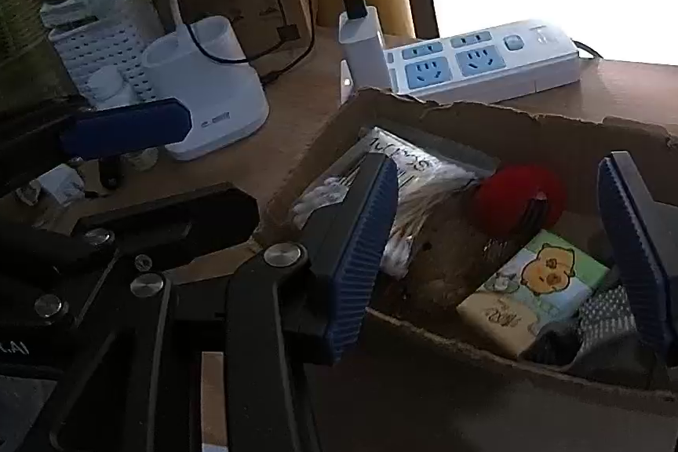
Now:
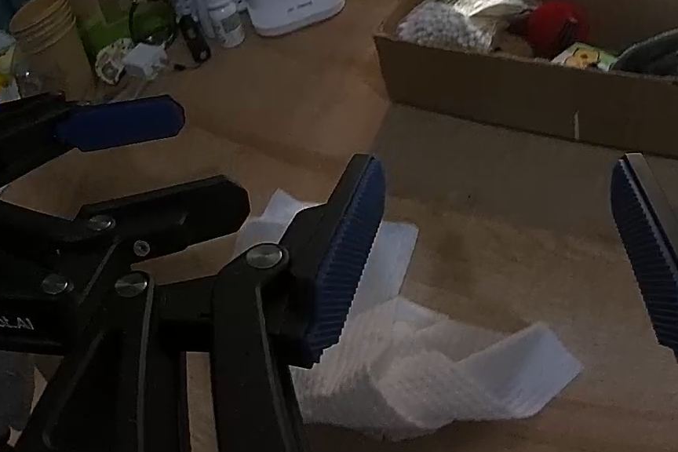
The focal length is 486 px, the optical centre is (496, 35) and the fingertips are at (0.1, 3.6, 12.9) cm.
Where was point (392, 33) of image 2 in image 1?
[284, 216]
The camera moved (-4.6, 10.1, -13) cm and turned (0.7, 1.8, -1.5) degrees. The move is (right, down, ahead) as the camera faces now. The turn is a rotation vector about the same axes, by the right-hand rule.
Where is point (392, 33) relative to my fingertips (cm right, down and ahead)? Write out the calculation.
Same point in image 1: (284, 216)
Lens distortion: too large to triangulate
Depth by eye ≈ 35.2 cm
Right of the camera = (x − centre x) × depth ÷ focal length = (392 − 496) × 35.2 ÷ 486 = -7.5 cm
Down from the camera = (y − centre y) × depth ÷ focal length = (33 − 35) × 35.2 ÷ 486 = -0.1 cm
Offset = (right, down, depth) − fingertips = (-7.5, -0.1, 35.2) − (0.1, 3.6, 12.9) = (-7.6, -3.7, 22.3) cm
Is that point where the fingertips would close? no
